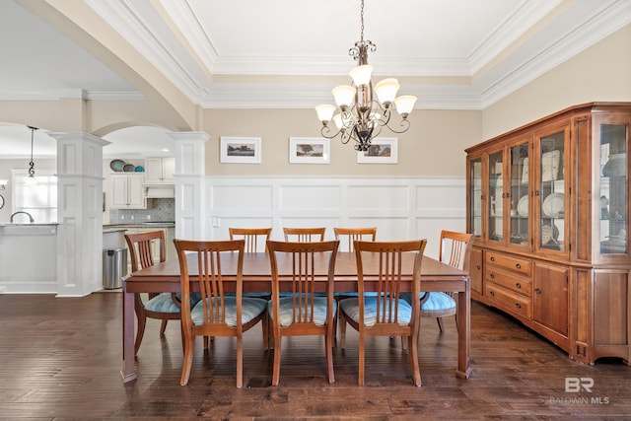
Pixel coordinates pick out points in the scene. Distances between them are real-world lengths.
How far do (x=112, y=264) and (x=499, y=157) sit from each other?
519cm

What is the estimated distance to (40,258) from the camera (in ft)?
13.5

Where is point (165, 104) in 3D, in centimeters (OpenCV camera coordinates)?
(-161, -114, 320)

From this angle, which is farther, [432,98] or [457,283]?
[432,98]

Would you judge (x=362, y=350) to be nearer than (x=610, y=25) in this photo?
Yes

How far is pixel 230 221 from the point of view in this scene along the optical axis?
4.06 m

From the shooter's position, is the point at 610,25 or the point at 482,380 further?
the point at 610,25

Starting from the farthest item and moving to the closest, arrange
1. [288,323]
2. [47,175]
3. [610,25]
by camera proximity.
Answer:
1. [47,175]
2. [610,25]
3. [288,323]

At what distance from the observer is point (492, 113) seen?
12.7 feet

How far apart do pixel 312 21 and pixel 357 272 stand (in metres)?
2.40

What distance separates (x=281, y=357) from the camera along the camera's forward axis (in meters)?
2.31

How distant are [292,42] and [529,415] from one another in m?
3.65

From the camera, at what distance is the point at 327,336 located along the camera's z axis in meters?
1.93

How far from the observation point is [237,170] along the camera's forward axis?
4062 mm

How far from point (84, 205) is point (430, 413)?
4.52m

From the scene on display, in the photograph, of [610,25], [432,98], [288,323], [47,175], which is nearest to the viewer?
[288,323]

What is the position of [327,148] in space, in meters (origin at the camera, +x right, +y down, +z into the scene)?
(0.17, -0.84, 4.03)

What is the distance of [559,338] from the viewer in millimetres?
2363

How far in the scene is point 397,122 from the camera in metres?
4.06

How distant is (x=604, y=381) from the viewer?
199cm

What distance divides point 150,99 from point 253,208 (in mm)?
1717

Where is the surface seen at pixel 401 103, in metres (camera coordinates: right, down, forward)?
(0.66, -0.83, 2.30)

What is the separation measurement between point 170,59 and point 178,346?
2.73 meters
